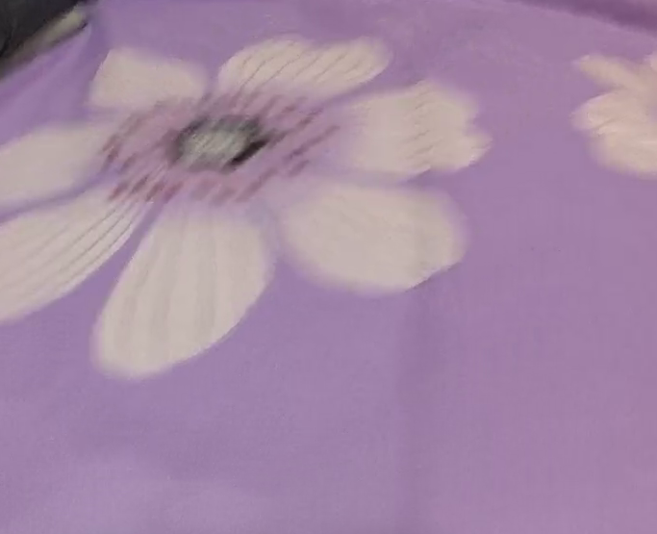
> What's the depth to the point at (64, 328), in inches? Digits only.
7.2
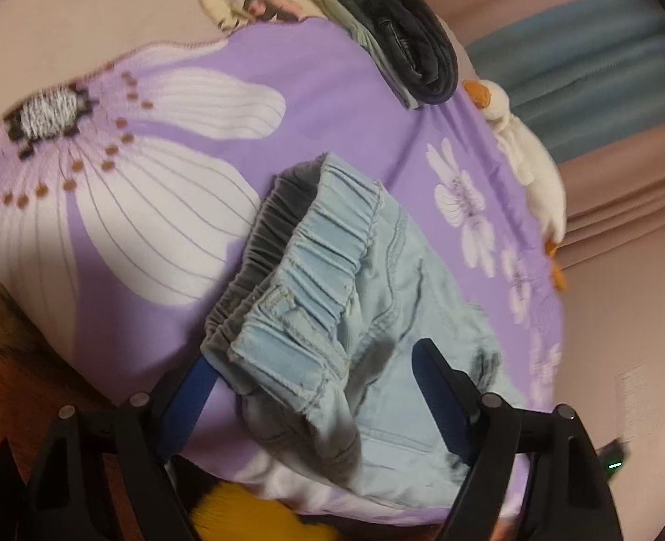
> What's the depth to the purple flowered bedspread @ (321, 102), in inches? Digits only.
7.6
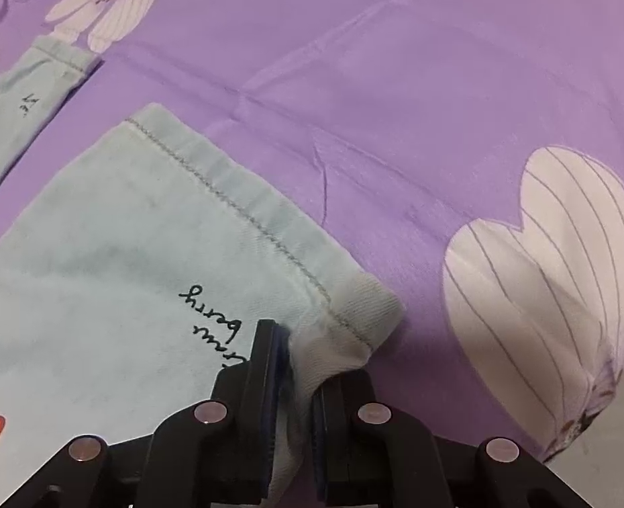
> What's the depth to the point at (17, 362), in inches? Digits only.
5.0
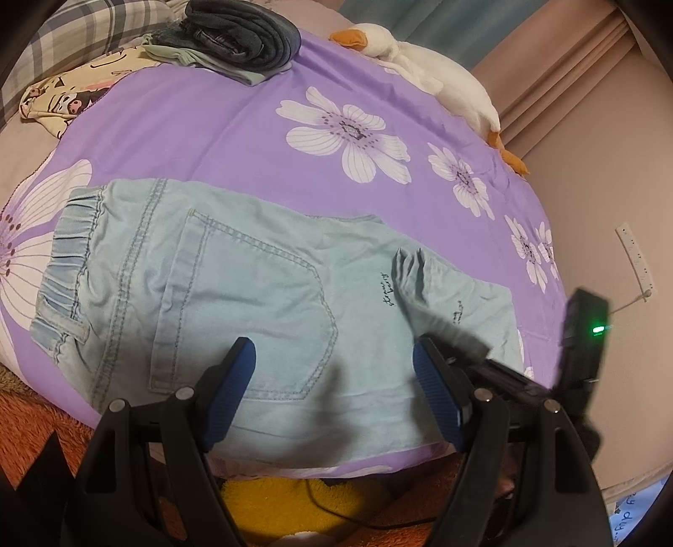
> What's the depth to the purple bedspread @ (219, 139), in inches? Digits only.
8.3
